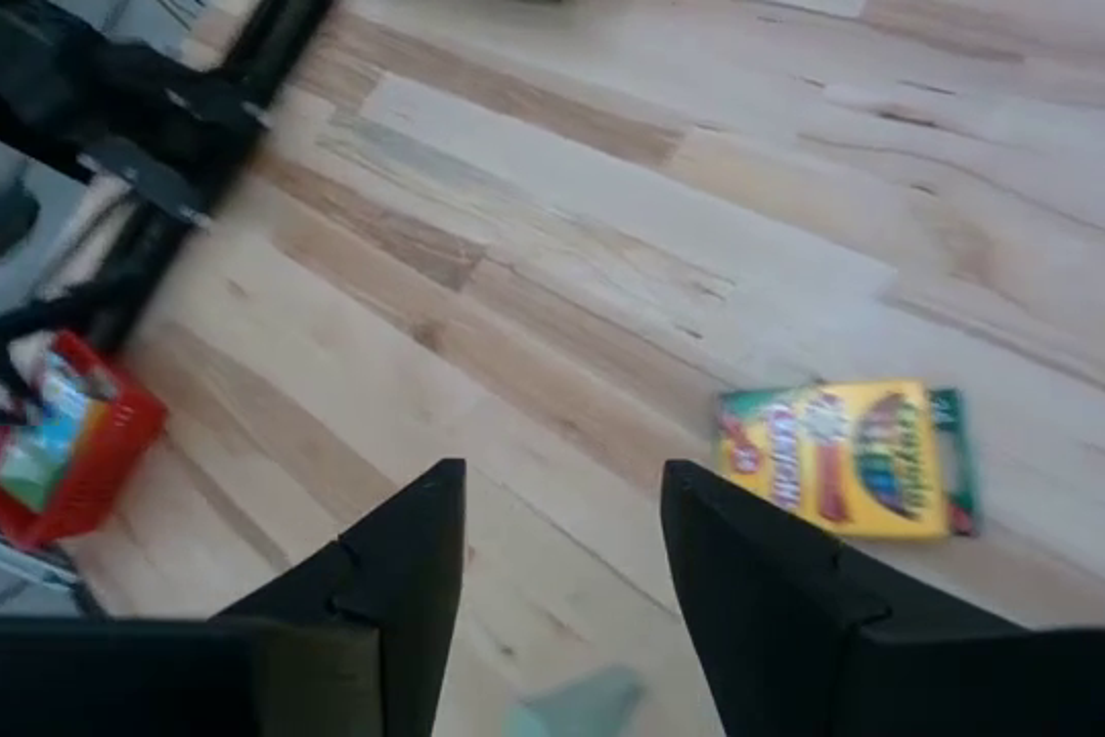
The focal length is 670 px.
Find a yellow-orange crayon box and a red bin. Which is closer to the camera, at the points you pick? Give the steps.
Yellow-orange crayon box: at (852, 455), depth ≈ 31.5 cm
Red bin: at (62, 435), depth ≈ 51.8 cm
Compare the depths: 31.5 < 51.8
Closer: yellow-orange crayon box
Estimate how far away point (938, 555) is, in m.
0.314
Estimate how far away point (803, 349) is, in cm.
36.3
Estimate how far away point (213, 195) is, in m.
0.592
